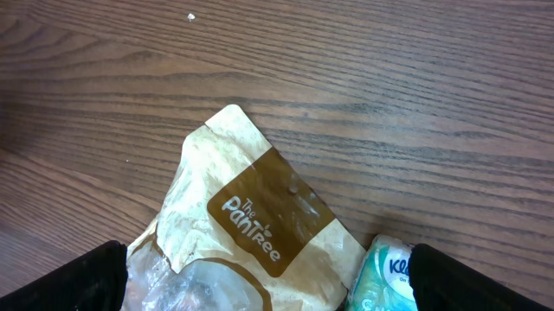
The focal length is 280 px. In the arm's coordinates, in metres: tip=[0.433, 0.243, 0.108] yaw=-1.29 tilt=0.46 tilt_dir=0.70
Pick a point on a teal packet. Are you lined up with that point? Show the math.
Teal packet: pixel (382, 293)
Going straight down, the gripper lands at: (304, 201)
Gap right in the image ≈ 0.050 m
Gap up in the image ≈ -0.051 m
Image right, in the arm's axes = (cos(yaw), sin(yaw)) = (cos(-1.29), sin(-1.29)) = (0.277, -0.961)
Image up, in the arm's axes = (-sin(yaw), cos(yaw)) = (0.961, 0.277)
Move = gap right * image right + gap up * image up = 0.050 * (0.277, -0.961) + (-0.051) * (0.961, 0.277) = (-0.035, -0.062) m
Target = tip + move = (0.433, 0.243) + (-0.035, -0.062) = (0.398, 0.181) m
Length of the move = sqrt((-0.035)^2 + (-0.062)^2) = 0.071 m
Lined up (within 0.02 m)? 0.071 >= 0.02, so no
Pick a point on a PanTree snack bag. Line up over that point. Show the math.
PanTree snack bag: pixel (245, 246)
Going straight down, the gripper lands at: (304, 201)
Gap right in the image ≈ -0.036 m
Gap up in the image ≈ -0.027 m
Image right, in the arm's axes = (cos(yaw), sin(yaw)) = (cos(-1.29), sin(-1.29)) = (0.277, -0.961)
Image up, in the arm's axes = (-sin(yaw), cos(yaw)) = (0.961, 0.277)
Move = gap right * image right + gap up * image up = -0.036 * (0.277, -0.961) + (-0.027) * (0.961, 0.277) = (-0.036, 0.027) m
Target = tip + move = (0.433, 0.243) + (-0.036, 0.027) = (0.397, 0.270) m
Length of the move = sqrt((-0.036)^2 + 0.027^2) = 0.045 m
Lined up before the move (within 0.02 m)? 0.045 >= 0.02, so no
